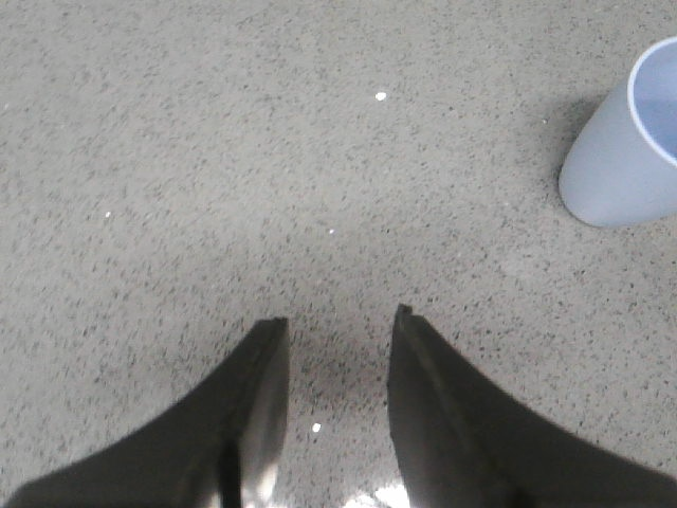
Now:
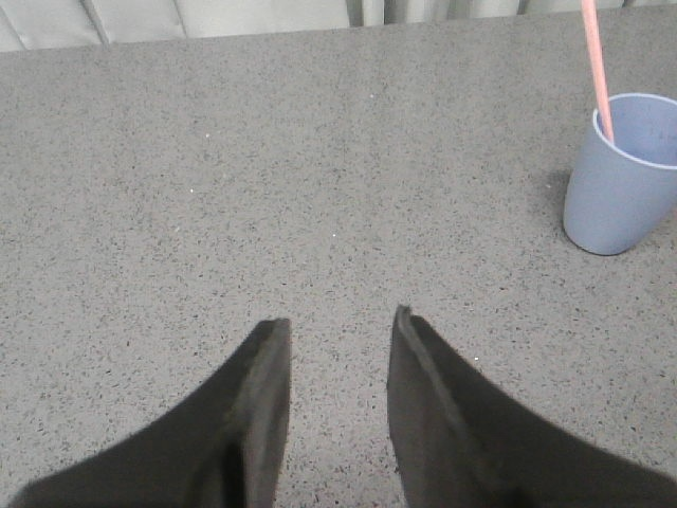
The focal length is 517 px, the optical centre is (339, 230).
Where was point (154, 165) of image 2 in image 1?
[20, 94]
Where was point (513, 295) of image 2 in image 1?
[487, 286]
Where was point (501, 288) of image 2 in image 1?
[474, 276]
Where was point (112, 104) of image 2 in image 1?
out of view
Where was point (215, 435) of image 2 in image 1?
on the gripper
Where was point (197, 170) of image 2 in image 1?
[79, 101]
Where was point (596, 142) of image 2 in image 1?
[622, 119]
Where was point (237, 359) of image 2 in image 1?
on the gripper
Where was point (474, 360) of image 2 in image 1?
hidden
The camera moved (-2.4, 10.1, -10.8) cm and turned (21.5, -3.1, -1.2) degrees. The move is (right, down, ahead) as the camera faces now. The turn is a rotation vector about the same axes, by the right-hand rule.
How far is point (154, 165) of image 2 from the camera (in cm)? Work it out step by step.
Same point in image 1: (20, 94)
Lens distortion: small
With the camera's turn undone = (20, 94) rotated by (-21.5, 3.1, 1.2) degrees = (66, 286)
Disparity in y = 286 - 165 = 121 px
Pixels from centre = 286 - 230 = 56 px
Depth = (focal length × move down - pixels from centre × move ahead) / disparity = (517 × 10.1 - 56 × (-10.8)) / 121 = (5221.7 - (-604.8)) / 121 = 5826.5 / 121 = 48.2 cm
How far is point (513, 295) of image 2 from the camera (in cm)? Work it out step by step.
Same point in image 1: (487, 286)
Lens distortion: small
With the camera's turn undone = (487, 286) rotated by (-21.5, 3.1, 1.2) degrees = (535, 509)
Disparity in y = 509 - 295 = 214 px
Pixels from centre = 509 - 230 = 279 px
Depth = (focal length × move down - pixels from centre × move ahead) / disparity = (517 × 10.1 - 279 × (-10.8)) / 214 = (5221.7 - (-3013.2)) / 214 = 8234.9 / 214 = 38.5 cm
